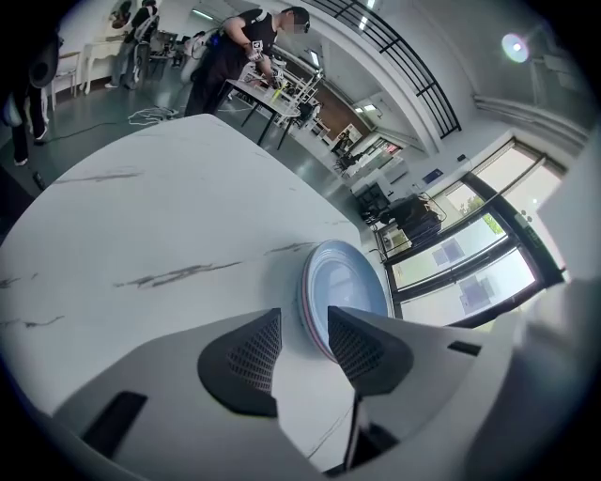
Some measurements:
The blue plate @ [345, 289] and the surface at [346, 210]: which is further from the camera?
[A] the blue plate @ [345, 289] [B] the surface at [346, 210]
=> B
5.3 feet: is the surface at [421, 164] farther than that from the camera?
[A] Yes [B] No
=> A
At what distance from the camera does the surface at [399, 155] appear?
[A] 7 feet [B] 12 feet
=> B
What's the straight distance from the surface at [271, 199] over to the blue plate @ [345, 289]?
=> 1 foot.
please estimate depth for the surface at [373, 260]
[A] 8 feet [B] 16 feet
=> A
